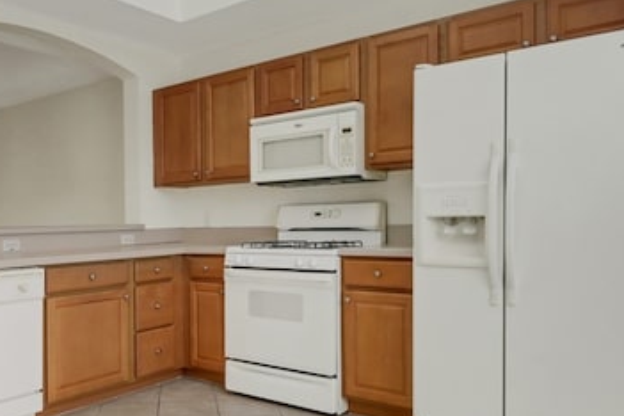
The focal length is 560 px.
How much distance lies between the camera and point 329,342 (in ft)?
9.99

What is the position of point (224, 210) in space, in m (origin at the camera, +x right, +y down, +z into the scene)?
(-0.69, 0.02, 4.33)

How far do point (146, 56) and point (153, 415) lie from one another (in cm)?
274

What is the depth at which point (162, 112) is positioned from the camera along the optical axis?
426cm

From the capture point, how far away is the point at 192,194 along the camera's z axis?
449 cm

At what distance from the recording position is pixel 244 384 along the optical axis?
3320 millimetres

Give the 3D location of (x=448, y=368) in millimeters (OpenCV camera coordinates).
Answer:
(608, 734, 2610)

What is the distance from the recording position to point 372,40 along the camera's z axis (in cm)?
340

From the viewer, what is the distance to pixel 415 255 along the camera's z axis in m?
2.72

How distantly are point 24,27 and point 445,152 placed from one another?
2.68 metres

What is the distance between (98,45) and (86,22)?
226mm

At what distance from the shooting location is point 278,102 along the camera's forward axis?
373 centimetres

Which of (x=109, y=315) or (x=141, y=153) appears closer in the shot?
(x=109, y=315)

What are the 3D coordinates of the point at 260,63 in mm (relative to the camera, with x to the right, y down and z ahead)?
(-377, -1008, 3991)

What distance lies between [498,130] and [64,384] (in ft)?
8.23

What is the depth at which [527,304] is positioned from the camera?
2.44 metres

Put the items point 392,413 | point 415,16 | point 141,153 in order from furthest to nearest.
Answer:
point 141,153 > point 415,16 > point 392,413

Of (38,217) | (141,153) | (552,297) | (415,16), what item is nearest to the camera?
(552,297)

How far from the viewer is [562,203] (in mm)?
2394

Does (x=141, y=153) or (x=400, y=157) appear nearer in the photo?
(x=400, y=157)

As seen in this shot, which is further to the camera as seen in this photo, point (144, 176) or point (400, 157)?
point (144, 176)

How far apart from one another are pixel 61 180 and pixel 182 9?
285cm

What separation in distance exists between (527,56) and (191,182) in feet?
8.06
